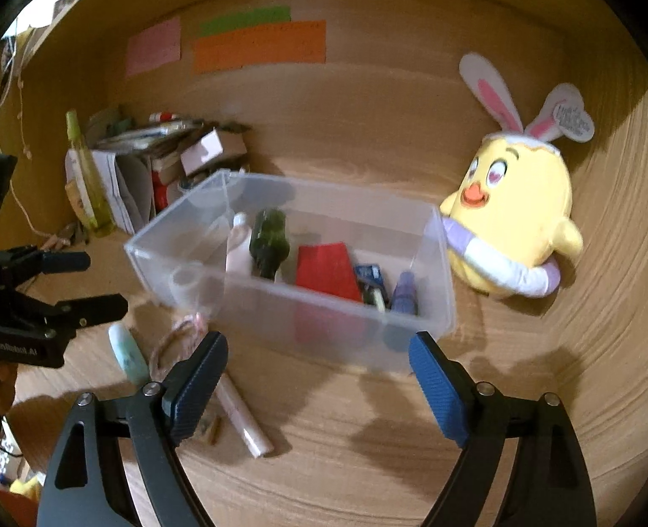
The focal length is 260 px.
distance the spot at (359, 473) to the spot at (362, 322) (centimetres) ... 11
the spot at (355, 305) to the spot at (97, 199) straight line (centimetres) ... 42
camera range to the spot at (389, 389) (centimetres) ... 18
range the spot at (144, 456) to the spot at (124, 366) (centimetres) ... 18
farther from lens, the spot at (355, 305) or the spot at (97, 199) ... spot at (97, 199)
lens-to-spot at (359, 473) distance (centimetres) ... 13
the spot at (124, 366) distance from lens (centimetres) ... 16
